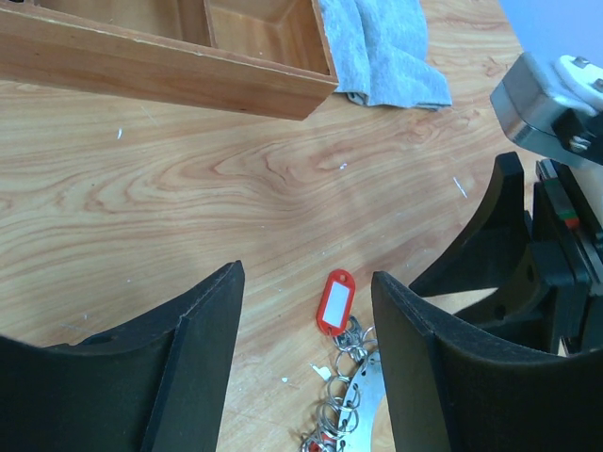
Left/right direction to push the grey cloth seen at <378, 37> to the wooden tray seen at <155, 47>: left.
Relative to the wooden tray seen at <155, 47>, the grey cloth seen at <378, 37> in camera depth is farther.
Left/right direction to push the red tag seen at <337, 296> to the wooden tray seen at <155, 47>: left.
